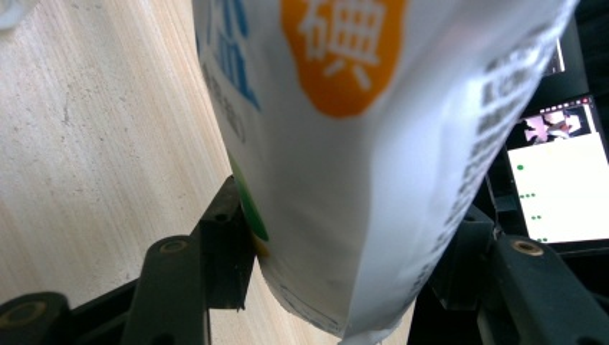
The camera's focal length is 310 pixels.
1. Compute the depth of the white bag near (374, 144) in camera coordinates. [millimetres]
~42 mm
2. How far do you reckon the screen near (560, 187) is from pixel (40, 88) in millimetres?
~2052 mm
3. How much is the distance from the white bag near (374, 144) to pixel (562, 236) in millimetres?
~2092 mm
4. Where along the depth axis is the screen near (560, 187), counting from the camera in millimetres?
~1594 mm
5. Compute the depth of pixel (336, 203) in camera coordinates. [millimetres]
~51 mm
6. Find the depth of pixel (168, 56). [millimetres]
~190 mm
